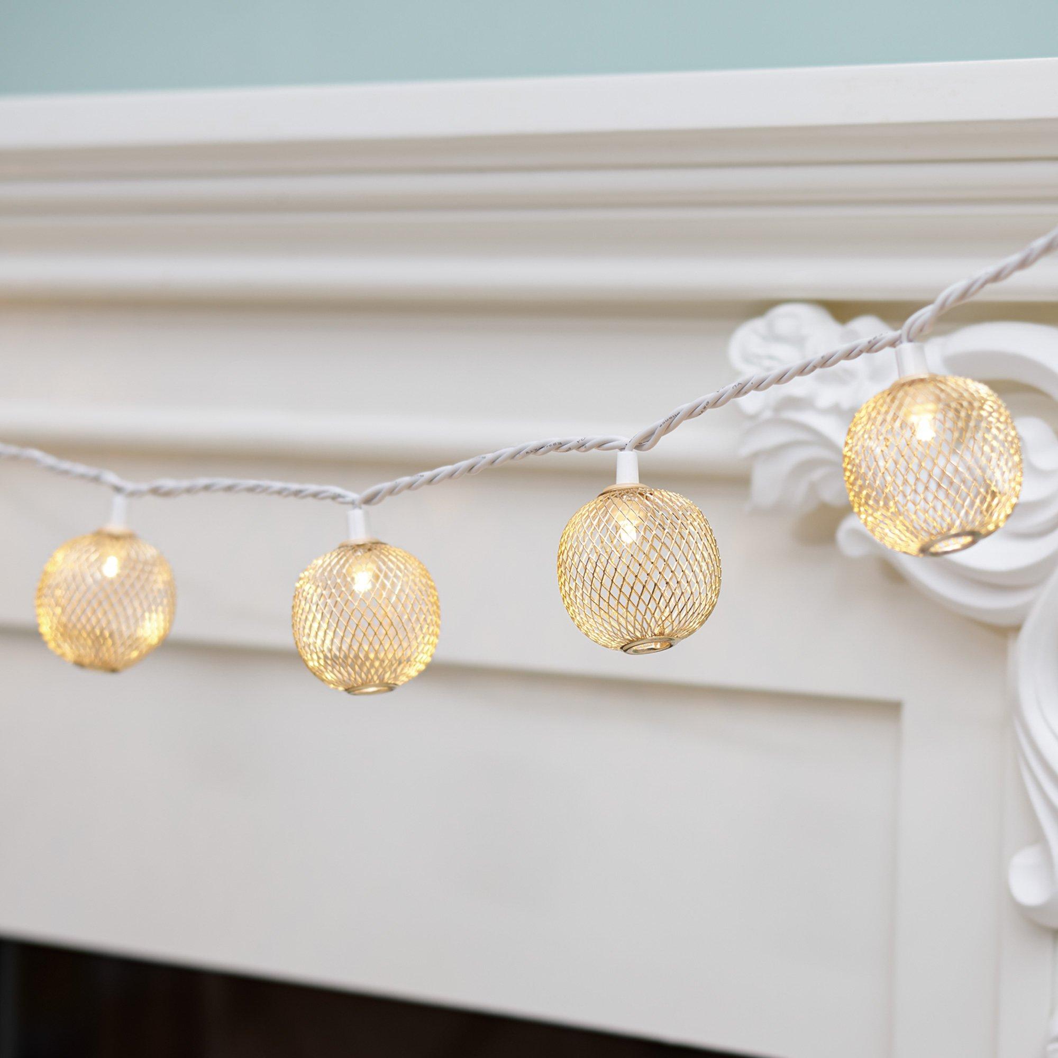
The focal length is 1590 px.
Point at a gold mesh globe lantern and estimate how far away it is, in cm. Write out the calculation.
Location: (932, 463)
Opposite edges: (898, 550), (966, 379)
Size in pixels = √((966 − 898)² + (550 − 379)²) = 184 px
True size ≈ 5.1 cm
Distance from the camera = focal length × true size ÷ size in pixels = 1590 × 5.1 ÷ 184 = 44.1 cm
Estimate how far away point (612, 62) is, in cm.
62.2
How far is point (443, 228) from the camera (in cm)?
60.2
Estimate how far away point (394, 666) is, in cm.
51.1
